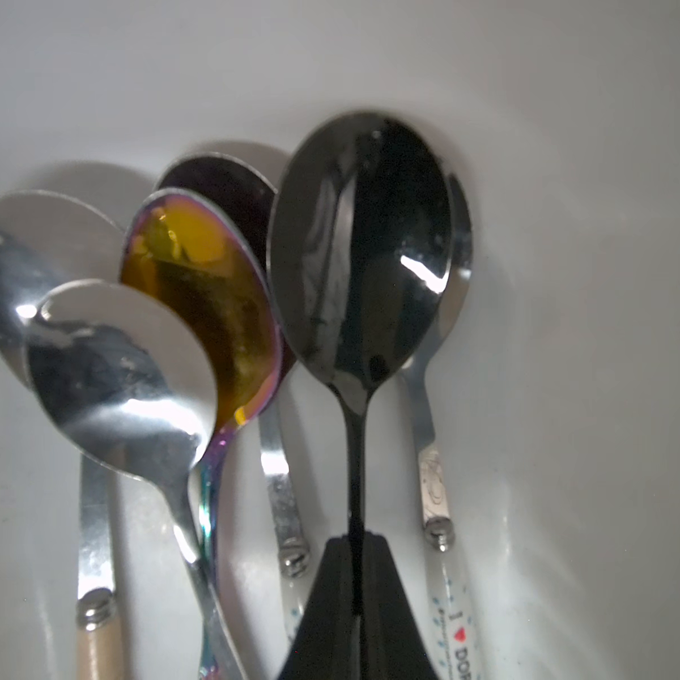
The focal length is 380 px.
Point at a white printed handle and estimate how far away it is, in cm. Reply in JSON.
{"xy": [453, 627], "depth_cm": 11.0}
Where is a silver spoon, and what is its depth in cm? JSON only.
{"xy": [120, 372], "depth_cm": 7.7}
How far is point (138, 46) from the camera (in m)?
0.084
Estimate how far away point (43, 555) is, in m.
0.098
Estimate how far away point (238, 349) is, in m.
0.083
